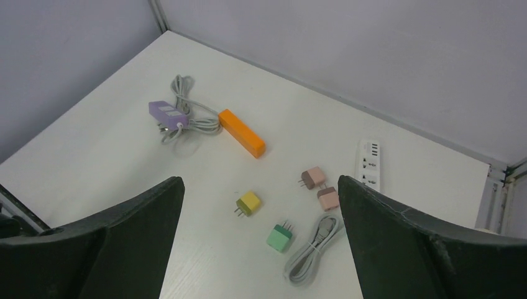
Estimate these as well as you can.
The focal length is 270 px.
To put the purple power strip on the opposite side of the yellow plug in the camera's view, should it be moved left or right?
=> right
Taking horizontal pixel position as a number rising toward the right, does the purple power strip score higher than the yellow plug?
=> no
